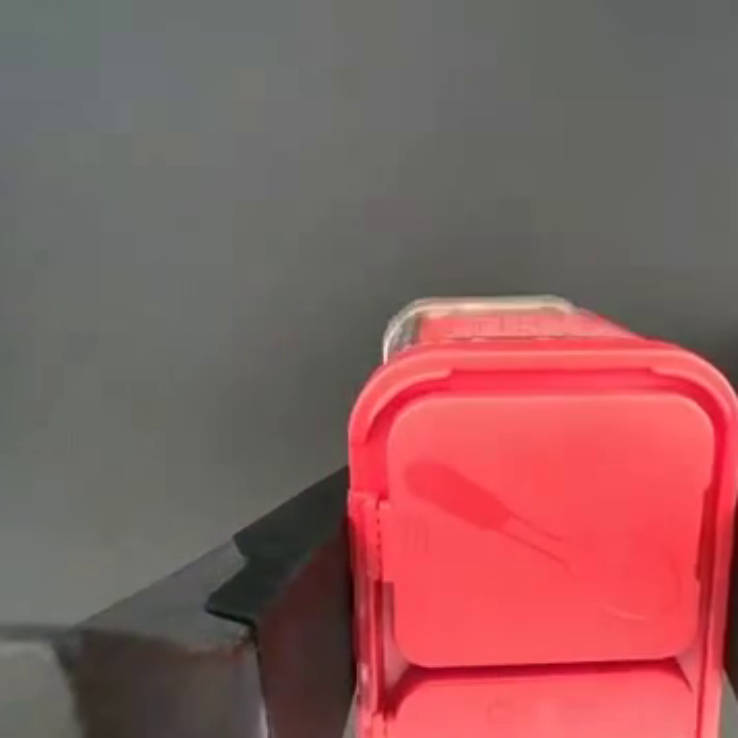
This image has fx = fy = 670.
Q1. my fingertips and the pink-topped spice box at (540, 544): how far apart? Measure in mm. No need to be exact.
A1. About 31 millimetres.

